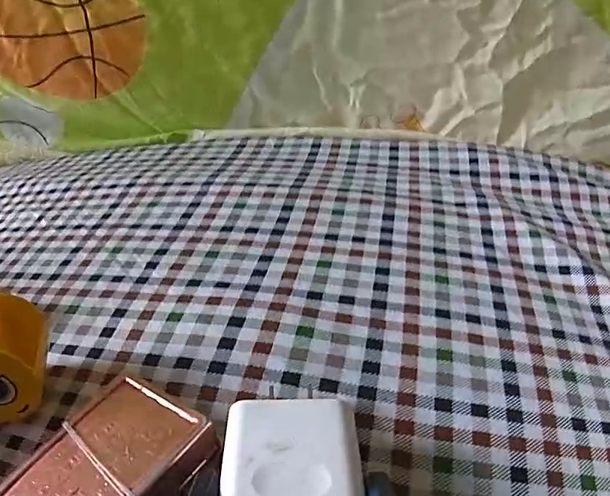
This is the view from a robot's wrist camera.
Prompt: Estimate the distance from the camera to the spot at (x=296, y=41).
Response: 30.3 centimetres.

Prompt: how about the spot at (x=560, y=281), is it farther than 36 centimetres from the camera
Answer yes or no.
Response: No.

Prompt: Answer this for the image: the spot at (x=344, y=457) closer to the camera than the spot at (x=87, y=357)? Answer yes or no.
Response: Yes.

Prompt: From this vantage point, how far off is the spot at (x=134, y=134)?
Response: 36.0 centimetres.

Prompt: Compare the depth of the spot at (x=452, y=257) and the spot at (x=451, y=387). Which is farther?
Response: The spot at (x=452, y=257).

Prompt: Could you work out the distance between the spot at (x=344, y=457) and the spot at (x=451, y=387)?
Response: 6.6 centimetres.

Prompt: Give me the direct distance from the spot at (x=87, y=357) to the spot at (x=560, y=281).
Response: 22.4 centimetres.

